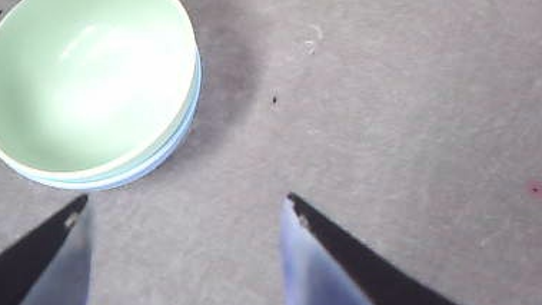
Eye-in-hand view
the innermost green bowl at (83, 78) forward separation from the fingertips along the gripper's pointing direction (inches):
11.7
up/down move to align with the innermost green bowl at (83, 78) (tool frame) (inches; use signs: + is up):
-3.2
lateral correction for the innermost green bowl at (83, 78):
left
